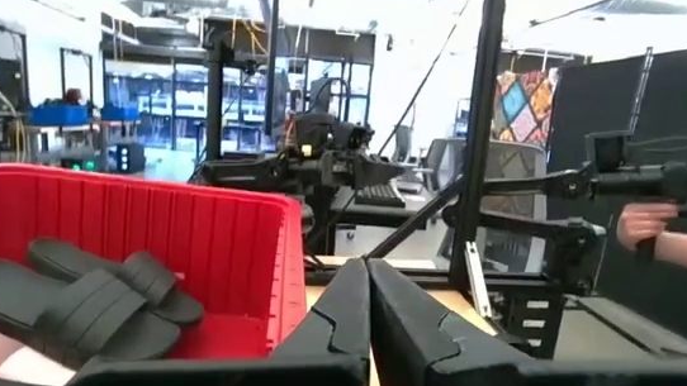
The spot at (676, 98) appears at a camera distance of 252.5 cm.
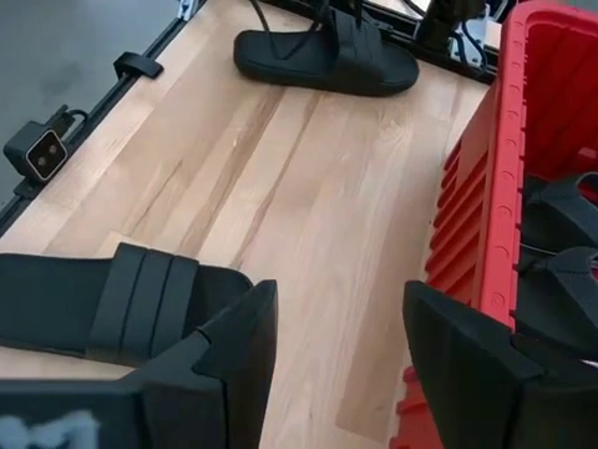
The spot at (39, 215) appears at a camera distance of 42.5 cm.
